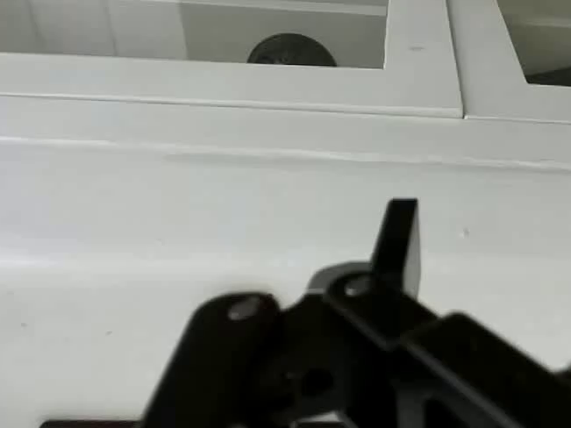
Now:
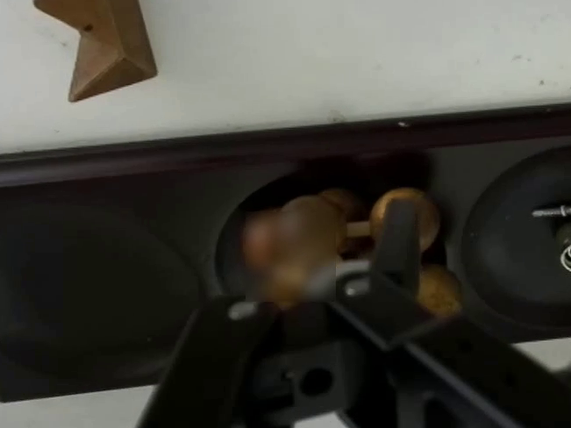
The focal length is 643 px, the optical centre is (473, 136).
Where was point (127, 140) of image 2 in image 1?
hidden
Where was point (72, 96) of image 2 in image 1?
hidden
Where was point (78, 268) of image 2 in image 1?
out of view
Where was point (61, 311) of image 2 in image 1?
out of view
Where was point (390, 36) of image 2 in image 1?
hidden
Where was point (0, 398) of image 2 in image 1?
out of view
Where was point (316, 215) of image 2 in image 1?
out of view
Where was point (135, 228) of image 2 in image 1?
out of view
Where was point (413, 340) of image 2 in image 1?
on the gripper
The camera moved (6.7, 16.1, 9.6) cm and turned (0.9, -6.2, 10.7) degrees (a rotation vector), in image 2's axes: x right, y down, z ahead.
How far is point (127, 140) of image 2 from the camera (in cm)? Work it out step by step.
In image 1: hidden, so can't triangulate
Estimated depth ≈ 23.1 cm
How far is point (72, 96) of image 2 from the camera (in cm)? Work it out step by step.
In image 1: hidden, so can't triangulate
Estimated depth ≈ 20.1 cm
